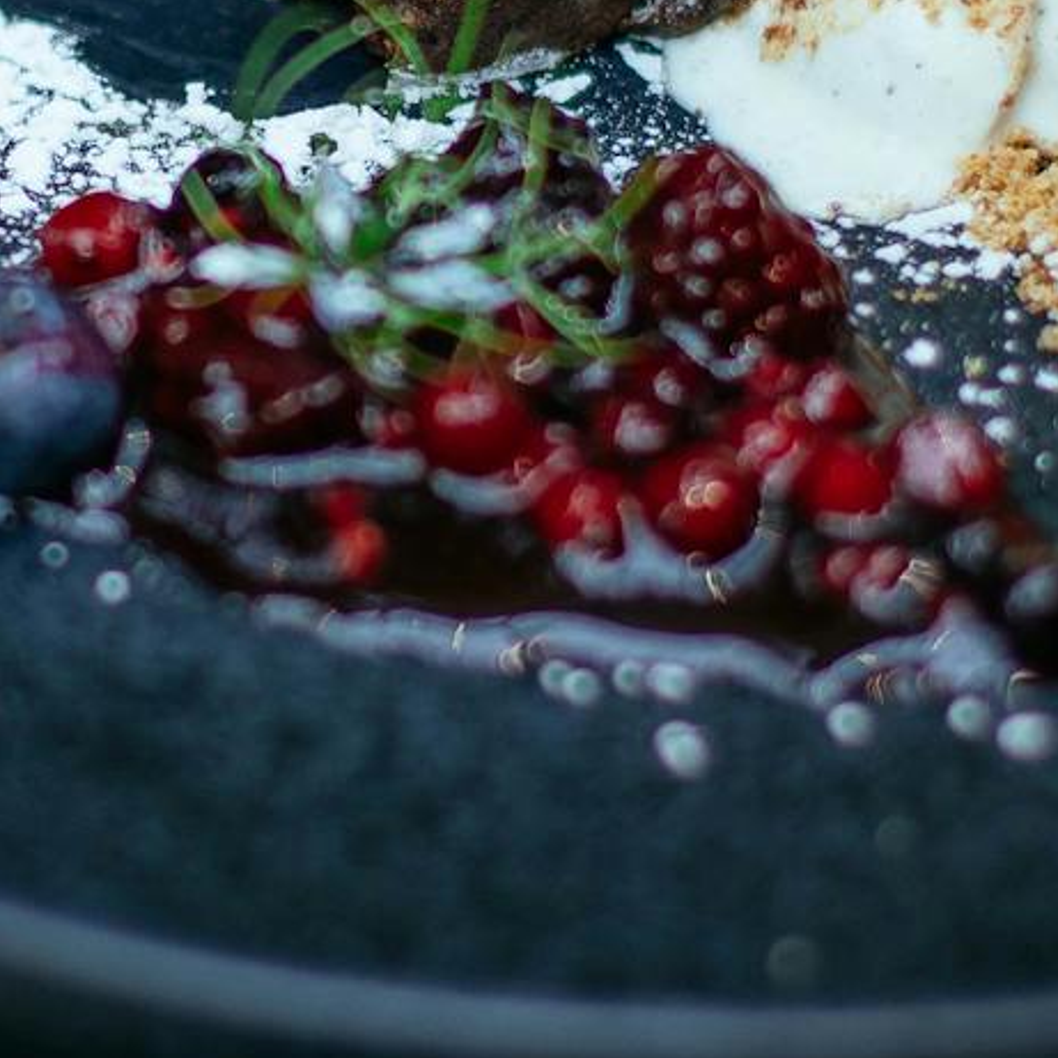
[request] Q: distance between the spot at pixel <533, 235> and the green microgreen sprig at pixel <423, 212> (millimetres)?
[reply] 10 millimetres.
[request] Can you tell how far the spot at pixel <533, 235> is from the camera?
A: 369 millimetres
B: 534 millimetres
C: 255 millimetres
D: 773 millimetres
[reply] A
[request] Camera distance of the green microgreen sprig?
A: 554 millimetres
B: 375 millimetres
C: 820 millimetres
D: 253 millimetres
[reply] B
